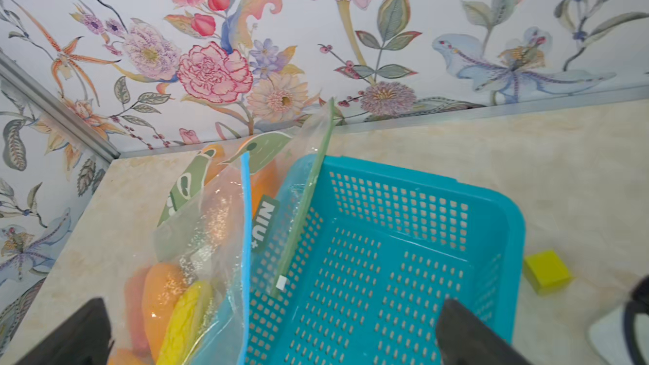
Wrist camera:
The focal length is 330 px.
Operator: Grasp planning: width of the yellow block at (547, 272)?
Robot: ~37 mm
